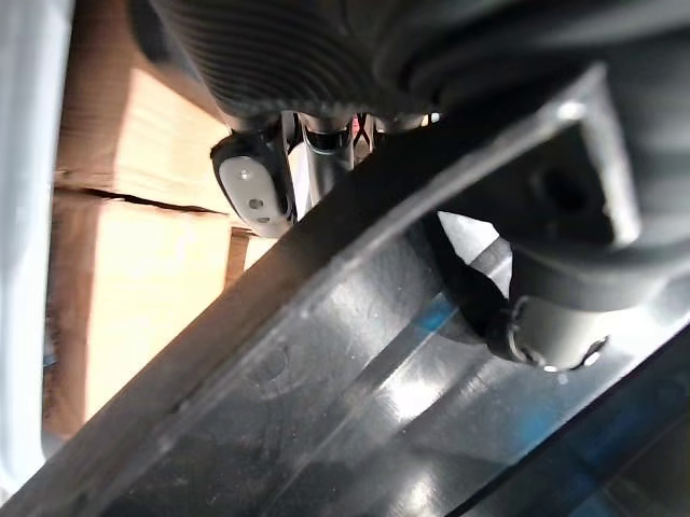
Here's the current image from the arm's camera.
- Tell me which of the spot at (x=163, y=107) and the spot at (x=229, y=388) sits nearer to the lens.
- The spot at (x=229, y=388).
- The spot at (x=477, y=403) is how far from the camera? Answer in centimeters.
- 11 centimeters.
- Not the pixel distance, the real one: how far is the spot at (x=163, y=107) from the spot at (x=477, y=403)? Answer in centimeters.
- 37 centimeters.
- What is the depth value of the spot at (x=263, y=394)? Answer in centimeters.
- 7 centimeters.
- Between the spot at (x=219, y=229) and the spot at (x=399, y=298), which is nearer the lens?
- The spot at (x=399, y=298).
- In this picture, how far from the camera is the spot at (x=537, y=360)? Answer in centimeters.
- 8 centimeters.
